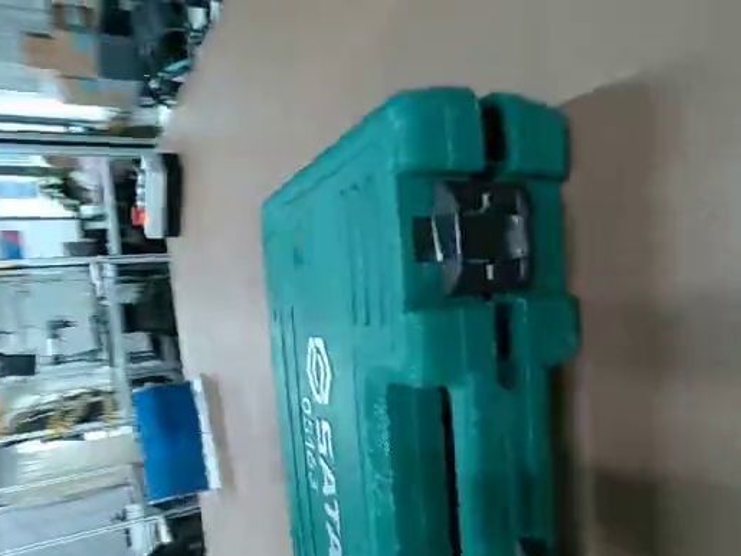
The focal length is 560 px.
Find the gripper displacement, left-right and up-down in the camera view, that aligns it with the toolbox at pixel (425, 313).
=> Right by 0.023 m / up by 0.060 m
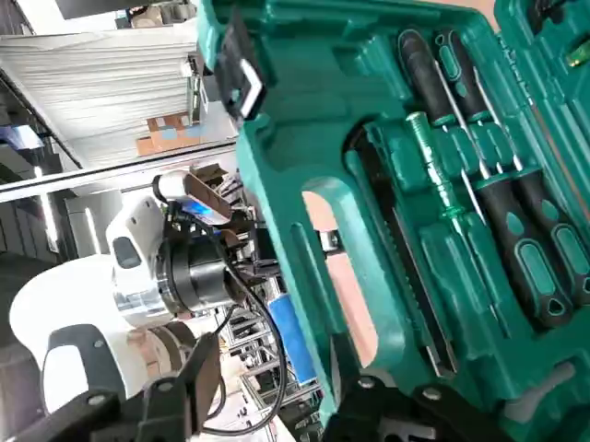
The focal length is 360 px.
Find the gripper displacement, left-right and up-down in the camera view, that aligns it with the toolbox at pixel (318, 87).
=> Right by 0.021 m / up by 0.123 m
